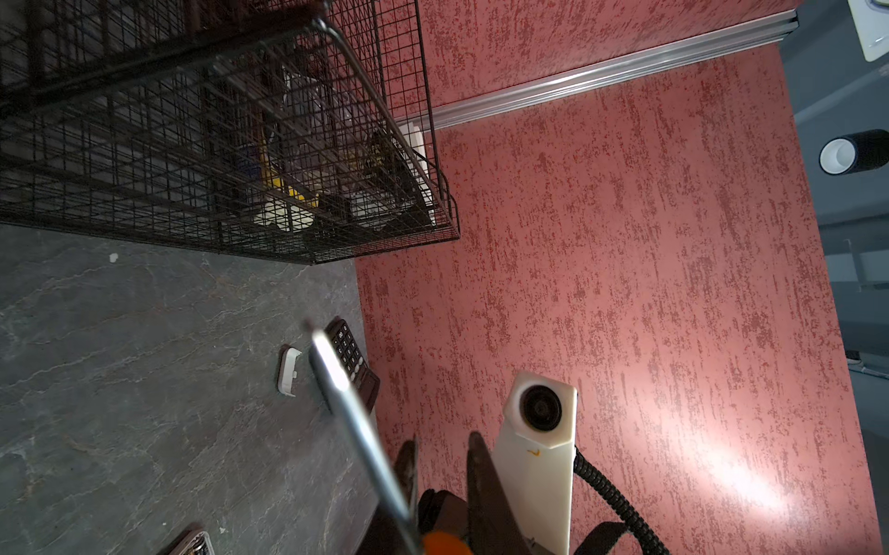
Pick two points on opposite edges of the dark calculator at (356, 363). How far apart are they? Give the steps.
True size ≈ 15.7 cm
Endpoints: (333, 321), (375, 399)
Apparent size = sqrt((375 - 333)^2 + (399 - 321)^2) = 89 px
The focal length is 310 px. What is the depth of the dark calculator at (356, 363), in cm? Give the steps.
Distance from the camera = focal length * true size / apparent size = 310 * 15.7 / 89 = 54.7 cm
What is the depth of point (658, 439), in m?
0.65
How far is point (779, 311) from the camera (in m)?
0.62
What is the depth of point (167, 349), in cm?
27.1
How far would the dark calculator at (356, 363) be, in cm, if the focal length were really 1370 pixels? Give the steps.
Distance from the camera = focal length * true size / apparent size = 1370 * 15.7 / 89 = 241.7 cm
